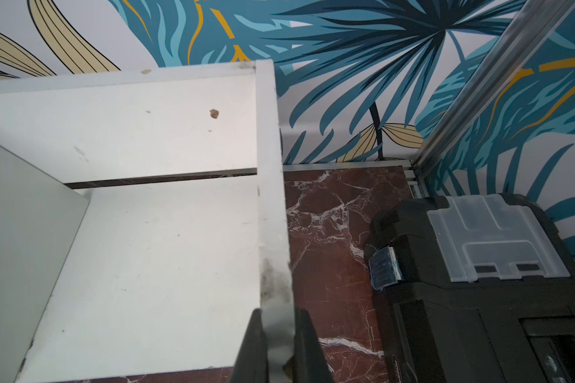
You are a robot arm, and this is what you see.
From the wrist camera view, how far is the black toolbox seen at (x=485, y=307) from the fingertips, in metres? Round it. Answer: Close to 0.26 m.
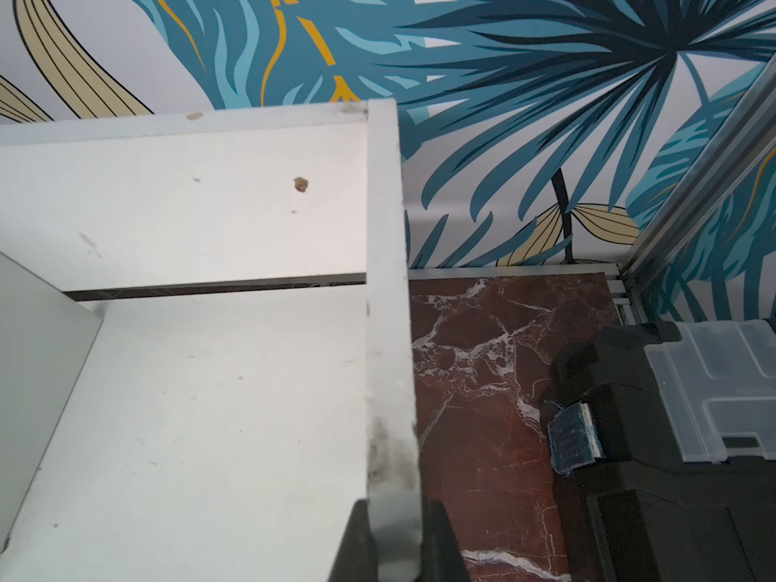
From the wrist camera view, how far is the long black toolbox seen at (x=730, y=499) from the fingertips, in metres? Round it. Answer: Close to 0.25 m.
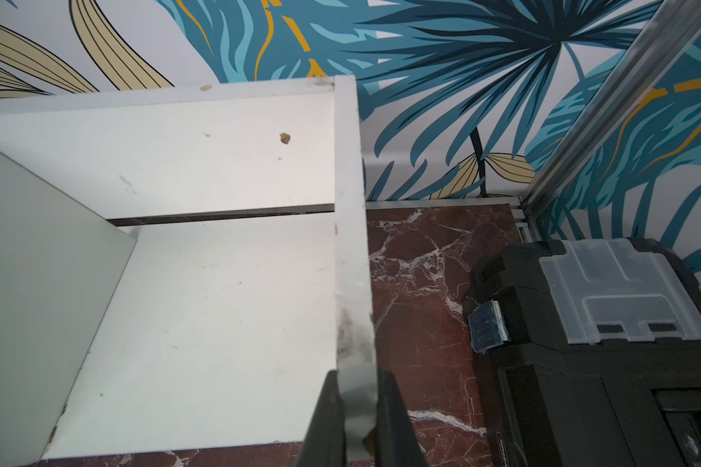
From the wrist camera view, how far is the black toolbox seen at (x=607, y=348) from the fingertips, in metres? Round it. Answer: Close to 0.26 m.
